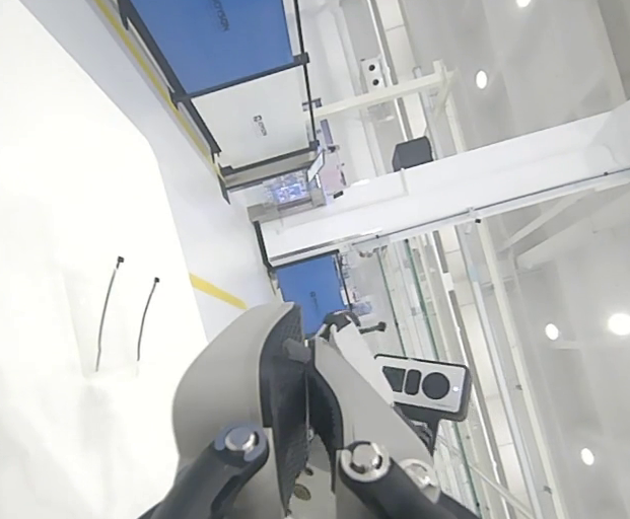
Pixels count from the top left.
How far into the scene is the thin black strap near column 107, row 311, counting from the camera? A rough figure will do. 0.5 meters.
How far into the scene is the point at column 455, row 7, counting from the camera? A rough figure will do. 4.7 meters.
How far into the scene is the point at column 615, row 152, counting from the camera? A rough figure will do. 2.8 meters.
